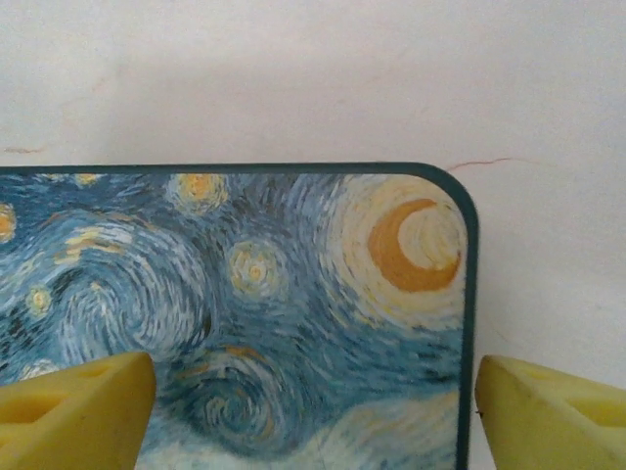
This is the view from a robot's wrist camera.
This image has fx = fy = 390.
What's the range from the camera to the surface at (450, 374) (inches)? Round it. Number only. 3
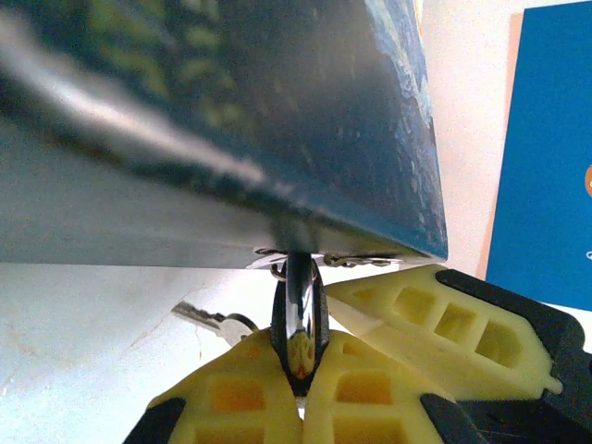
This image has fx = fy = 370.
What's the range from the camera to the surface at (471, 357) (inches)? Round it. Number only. 4
